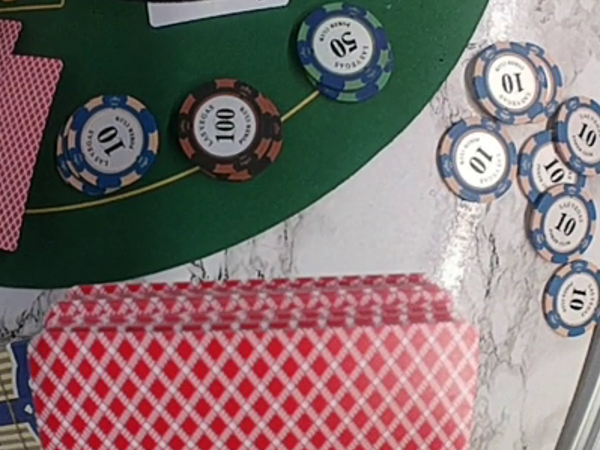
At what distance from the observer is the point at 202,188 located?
0.217 metres

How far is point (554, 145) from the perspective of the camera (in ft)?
0.739

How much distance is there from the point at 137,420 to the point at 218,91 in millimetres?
165

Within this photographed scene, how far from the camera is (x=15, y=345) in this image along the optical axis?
19.9 cm

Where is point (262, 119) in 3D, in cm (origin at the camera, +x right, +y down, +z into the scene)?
(-1.5, -4.4, 20.7)

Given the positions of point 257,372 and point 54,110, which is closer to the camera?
point 257,372

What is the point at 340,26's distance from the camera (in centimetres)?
20.9

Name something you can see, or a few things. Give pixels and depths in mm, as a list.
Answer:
- small striped box [3,402]: 200 mm

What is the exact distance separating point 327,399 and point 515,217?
0.641 feet

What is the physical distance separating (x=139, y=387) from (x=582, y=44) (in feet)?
0.858

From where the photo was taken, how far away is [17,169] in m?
0.196

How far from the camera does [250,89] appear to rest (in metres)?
0.205

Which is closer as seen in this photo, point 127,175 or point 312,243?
point 127,175

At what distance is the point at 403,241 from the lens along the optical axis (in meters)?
0.227

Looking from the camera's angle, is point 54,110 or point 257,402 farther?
point 54,110

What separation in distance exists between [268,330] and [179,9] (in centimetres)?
19.0

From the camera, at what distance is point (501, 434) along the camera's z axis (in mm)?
239

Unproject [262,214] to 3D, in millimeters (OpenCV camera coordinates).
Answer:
(-16, -5, 220)
